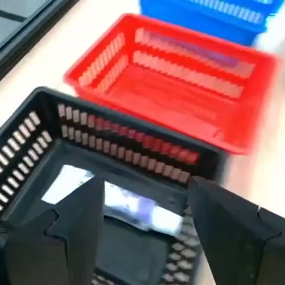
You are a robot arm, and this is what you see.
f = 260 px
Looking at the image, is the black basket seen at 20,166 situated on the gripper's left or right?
Left
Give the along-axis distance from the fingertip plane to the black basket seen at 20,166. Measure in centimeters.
8.7 centimetres
